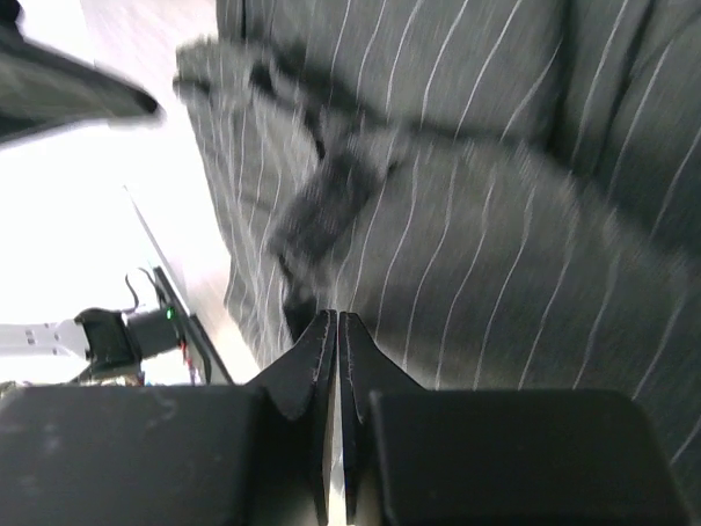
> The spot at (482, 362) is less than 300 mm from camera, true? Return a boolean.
True
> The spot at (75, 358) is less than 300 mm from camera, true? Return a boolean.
False
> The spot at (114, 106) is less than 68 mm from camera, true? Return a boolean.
False
